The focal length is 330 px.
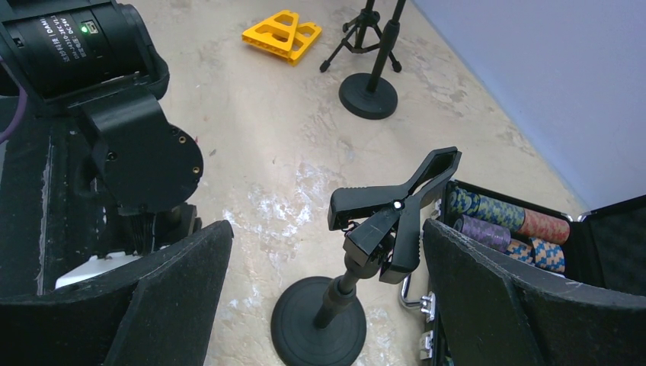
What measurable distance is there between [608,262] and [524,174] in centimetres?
18.8

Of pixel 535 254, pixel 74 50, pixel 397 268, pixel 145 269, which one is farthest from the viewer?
pixel 535 254

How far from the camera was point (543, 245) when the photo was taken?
0.449 meters

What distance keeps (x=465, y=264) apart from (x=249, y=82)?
0.550 meters

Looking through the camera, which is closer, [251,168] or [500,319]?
[500,319]

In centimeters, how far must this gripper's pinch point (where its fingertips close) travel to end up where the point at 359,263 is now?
2.5

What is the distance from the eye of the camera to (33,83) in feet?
0.660

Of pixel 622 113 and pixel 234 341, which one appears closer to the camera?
pixel 234 341

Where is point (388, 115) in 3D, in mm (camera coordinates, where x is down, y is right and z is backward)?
(-129, 105, -592)

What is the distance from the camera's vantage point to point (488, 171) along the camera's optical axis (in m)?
0.566

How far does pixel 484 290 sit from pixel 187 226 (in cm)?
27.1

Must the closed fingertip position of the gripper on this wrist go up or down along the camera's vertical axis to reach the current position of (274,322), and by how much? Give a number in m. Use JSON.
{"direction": "down", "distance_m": 0.126}

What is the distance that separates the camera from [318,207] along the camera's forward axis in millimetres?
469

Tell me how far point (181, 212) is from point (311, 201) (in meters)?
0.200

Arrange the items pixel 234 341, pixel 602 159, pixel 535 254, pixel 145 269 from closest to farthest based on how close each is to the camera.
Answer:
pixel 145 269 < pixel 234 341 < pixel 535 254 < pixel 602 159

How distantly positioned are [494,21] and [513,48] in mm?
76

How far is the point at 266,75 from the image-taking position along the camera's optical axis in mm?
601

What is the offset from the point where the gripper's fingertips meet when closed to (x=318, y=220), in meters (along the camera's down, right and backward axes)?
(0.020, -0.012, -0.311)

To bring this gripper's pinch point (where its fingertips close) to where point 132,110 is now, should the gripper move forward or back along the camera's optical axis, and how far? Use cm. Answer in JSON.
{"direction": "forward", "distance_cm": 4.0}

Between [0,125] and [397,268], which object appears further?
[0,125]

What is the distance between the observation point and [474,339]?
0.102 m

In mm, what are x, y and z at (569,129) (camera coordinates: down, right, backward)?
(-104, 430, -586)

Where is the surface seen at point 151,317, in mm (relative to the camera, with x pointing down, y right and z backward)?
(30, -41, -76)

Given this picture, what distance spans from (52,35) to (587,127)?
708mm

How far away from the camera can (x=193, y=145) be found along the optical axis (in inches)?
8.27

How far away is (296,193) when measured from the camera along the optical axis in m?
0.477

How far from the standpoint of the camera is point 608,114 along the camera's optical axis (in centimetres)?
52.9
